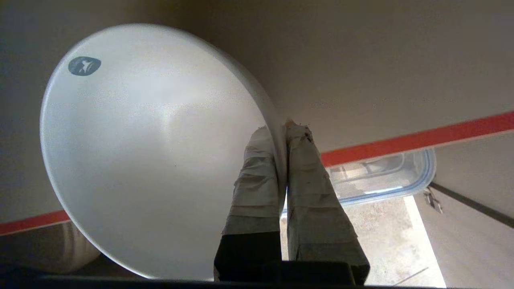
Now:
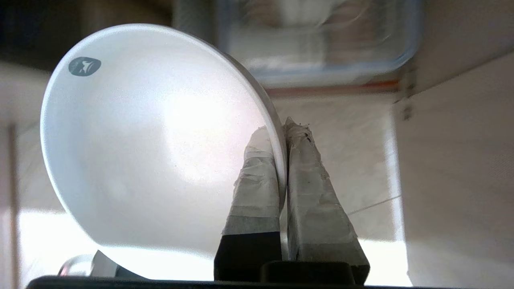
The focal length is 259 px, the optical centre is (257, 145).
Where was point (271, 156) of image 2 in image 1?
moved
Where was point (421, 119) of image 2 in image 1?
[453, 221]
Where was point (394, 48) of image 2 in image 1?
[412, 172]
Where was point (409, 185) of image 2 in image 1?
[451, 273]
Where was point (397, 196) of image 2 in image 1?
[434, 263]
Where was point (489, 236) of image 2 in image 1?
out of view
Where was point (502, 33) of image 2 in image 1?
out of view
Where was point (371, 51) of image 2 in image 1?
[385, 176]
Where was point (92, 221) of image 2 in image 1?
moved
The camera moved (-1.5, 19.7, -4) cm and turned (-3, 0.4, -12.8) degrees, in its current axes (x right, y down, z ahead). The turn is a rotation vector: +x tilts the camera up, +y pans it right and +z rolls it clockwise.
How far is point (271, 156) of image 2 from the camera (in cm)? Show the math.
Match in image 1: it moved, so can't triangulate
Depth by eye ~ 9.4 cm
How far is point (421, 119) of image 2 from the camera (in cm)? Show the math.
Match in image 1: (453, 221)
Lens distortion: small
Without the rotation = (453, 221) rotated by (3, -0.4, 12.8) degrees = (427, 246)
Shift in y = 246 - 119 = 127 px
Pixels from centre = 246 - 145 = 101 px
Depth = (focal length * move down - pixels from centre * move ahead) / shift = (259 * 19.7 - 101 * (-4)) / 127 = (5102.3 - (-404)) / 127 = 5506.3 / 127 = 43.4 cm
